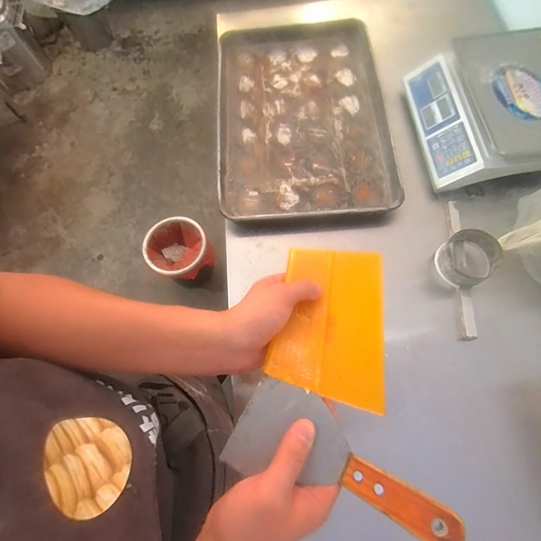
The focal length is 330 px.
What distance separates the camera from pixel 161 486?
0.331 m

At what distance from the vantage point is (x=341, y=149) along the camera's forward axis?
81.3cm

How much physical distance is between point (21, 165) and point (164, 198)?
95.4 centimetres

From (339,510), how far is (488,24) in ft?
4.199

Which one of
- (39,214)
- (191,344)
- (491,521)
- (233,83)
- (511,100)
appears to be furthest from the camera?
(39,214)

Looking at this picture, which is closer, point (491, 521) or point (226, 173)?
point (491, 521)

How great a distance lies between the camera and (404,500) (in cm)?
25.8

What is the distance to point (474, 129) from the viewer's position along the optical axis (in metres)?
0.697

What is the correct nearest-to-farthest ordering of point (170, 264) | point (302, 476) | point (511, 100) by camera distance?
point (302, 476) < point (511, 100) < point (170, 264)

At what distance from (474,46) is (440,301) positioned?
58.1 centimetres

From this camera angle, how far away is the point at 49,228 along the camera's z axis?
1.731m

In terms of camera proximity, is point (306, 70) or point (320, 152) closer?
point (320, 152)

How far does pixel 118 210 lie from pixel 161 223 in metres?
0.503

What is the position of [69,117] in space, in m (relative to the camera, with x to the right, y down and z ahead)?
(-1.203, -0.914, 1.970)

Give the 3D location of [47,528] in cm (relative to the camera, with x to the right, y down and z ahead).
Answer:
(-15.2, 17.5, 22.4)

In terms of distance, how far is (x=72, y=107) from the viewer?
202.3 cm

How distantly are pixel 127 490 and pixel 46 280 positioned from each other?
0.220 meters

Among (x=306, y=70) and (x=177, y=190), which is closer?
(x=306, y=70)

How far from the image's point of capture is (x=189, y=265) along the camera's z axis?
130.0 cm

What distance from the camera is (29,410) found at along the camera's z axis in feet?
0.839

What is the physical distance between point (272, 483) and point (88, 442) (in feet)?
0.547

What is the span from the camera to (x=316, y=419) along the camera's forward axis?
29.4cm

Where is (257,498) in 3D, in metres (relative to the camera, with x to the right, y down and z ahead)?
(-0.010, 0.171, 0.248)
